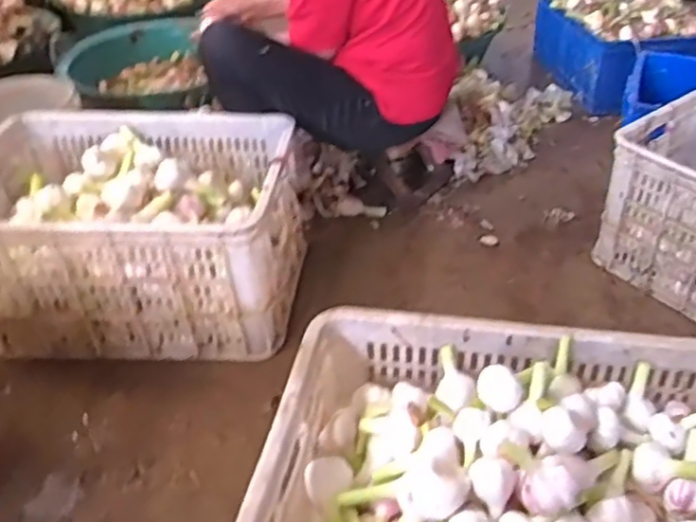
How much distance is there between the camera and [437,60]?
1.402 m

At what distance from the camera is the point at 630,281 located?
1.283 metres

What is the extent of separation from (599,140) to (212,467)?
1.430 m

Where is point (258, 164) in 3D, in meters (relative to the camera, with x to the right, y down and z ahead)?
(-0.179, -0.199, 1.371)

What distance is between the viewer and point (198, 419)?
113.6 centimetres

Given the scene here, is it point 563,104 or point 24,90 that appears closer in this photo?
point 24,90

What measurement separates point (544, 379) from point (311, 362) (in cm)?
26.7

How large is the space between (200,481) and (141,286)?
32.4 centimetres

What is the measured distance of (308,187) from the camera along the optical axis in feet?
5.285

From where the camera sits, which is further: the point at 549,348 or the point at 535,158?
the point at 535,158

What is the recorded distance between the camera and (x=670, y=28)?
1930mm

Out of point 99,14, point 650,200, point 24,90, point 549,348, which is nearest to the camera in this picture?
point 549,348

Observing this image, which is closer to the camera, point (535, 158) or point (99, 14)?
point (535, 158)

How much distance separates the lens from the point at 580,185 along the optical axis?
1660 mm

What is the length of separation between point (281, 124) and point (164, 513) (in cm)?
70.4

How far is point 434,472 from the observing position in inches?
25.72

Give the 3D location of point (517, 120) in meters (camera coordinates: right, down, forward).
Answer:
(0.513, -0.423, 1.920)

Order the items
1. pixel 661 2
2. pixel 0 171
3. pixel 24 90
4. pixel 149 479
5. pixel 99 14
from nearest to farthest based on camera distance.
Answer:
1. pixel 149 479
2. pixel 0 171
3. pixel 24 90
4. pixel 661 2
5. pixel 99 14

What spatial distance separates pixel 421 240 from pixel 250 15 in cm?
68.9

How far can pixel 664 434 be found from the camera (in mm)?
718

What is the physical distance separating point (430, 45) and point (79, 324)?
86.3cm

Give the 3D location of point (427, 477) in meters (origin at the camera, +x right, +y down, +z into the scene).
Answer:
(0.080, 0.212, 0.654)

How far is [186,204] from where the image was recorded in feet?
4.073
